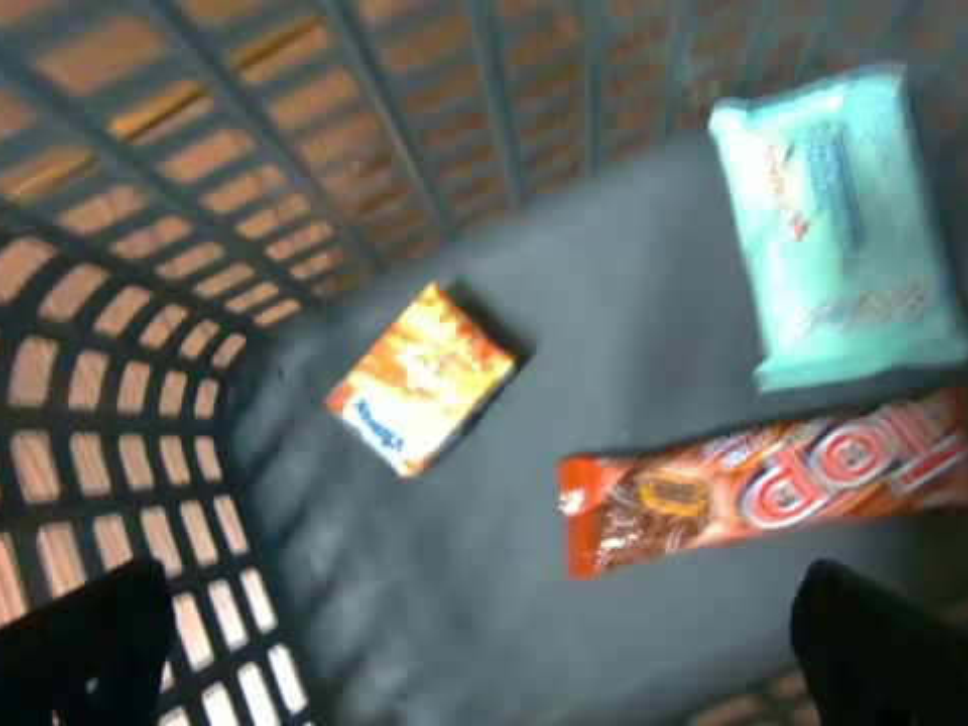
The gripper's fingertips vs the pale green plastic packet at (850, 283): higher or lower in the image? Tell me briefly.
The gripper's fingertips are lower in the image.

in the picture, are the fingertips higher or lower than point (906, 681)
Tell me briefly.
The fingertips are higher in the picture.

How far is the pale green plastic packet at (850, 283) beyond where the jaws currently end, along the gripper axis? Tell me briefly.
Still 7.5 in.

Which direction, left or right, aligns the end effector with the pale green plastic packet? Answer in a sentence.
I'd say right.

